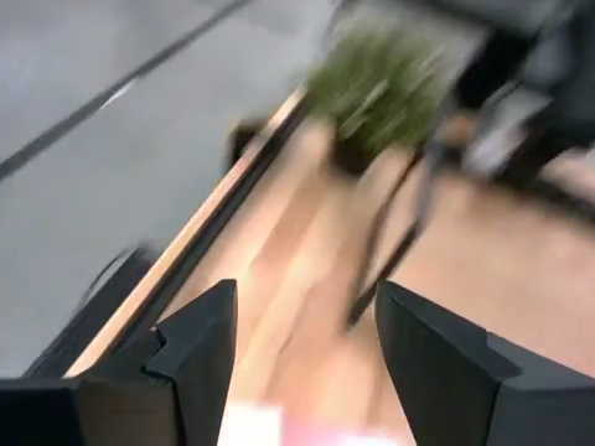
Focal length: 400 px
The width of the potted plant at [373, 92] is 14.1 centimeters.
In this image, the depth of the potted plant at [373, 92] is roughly 45.2 centimeters.
